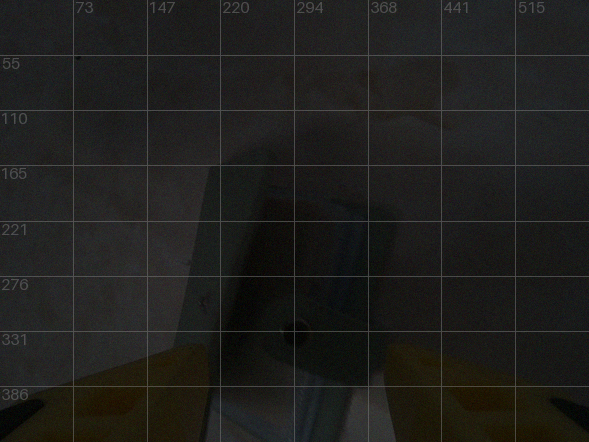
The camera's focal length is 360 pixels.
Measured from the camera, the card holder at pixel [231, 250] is 11 cm away.
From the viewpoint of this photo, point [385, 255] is 14 cm away.
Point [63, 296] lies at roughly 23 cm from the camera.
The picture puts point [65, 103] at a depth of 26 cm.
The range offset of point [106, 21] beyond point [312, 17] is 8 cm.
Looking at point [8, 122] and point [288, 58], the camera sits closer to point [288, 58].
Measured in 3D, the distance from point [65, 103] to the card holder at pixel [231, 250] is 23 cm.
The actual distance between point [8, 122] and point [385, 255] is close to 33 cm.
